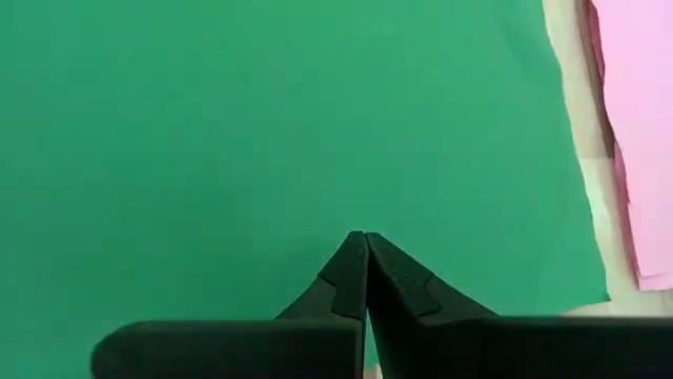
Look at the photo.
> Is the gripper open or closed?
The gripper is closed, with its fingertips together.
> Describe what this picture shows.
A black gripper is seen over a large green sheet, with a pale surface and layered pink material at the right.
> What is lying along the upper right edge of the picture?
It is a pink, sheet-like item with layered edges.
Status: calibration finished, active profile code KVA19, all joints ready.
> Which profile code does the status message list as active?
KVA19
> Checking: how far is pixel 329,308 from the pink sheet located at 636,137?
Approximately 24.2 cm.
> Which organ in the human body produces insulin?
The pancreas
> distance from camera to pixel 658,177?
Approximately 20.7 cm.
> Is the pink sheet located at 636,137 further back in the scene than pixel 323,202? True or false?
True.
